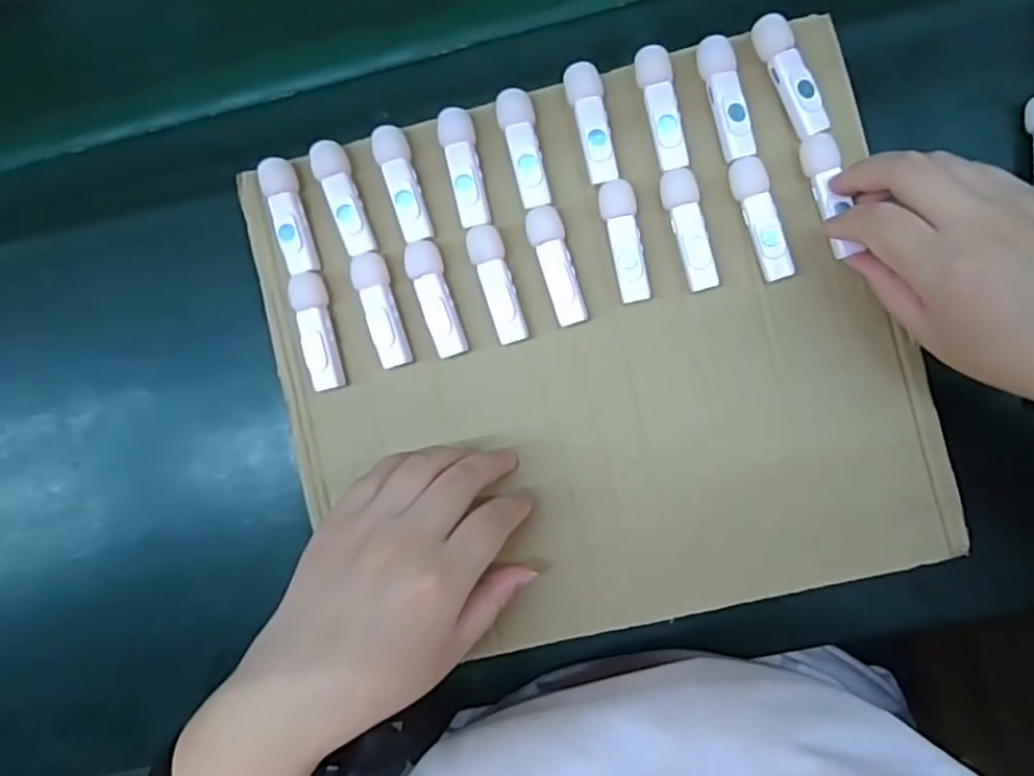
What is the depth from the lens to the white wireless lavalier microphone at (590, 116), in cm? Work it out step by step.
Edge pixels: (576, 62), (610, 181)
Physical span across the line of sight: about 6.7 cm
Span in pixels = sqrt((610 - 576)^2 + (181 - 62)^2) = 124 px
Focal length: about 660 px
Depth = focal length * physical span / span in pixels = 660 * 6.7 / 124 = 35.7 cm
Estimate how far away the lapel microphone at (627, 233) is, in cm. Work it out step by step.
Edge pixels: (612, 179), (637, 302)
Physical span across the line of sight: about 6.7 cm
Span in pixels = sqrt((637 - 612)^2 + (302 - 179)^2) = 126 px
Depth = focal length * physical span / span in pixels = 660 * 6.7 / 126 = 35.1 cm
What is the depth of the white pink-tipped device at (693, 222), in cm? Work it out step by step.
Edge pixels: (674, 169), (703, 291)
Physical span across the line of sight: about 6.7 cm
Span in pixels = sqrt((703 - 674)^2 + (291 - 169)^2) = 125 px
Depth = focal length * physical span / span in pixels = 660 * 6.7 / 125 = 35.4 cm
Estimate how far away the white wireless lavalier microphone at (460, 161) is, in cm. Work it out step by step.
Edge pixels: (449, 107), (480, 226)
Physical span across the line of sight: about 6.7 cm
Span in pixels = sqrt((480 - 449)^2 + (226 - 107)^2) = 123 px
Depth = focal length * physical span / span in pixels = 660 * 6.7 / 123 = 36.0 cm
